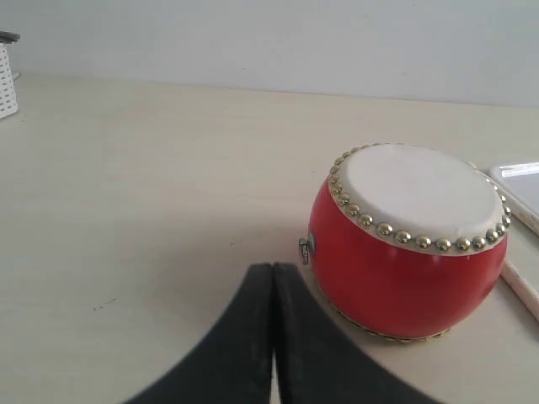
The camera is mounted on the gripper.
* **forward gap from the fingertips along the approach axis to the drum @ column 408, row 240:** 108 mm
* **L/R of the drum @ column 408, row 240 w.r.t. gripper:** Right
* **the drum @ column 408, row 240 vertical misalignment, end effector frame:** 41 mm down
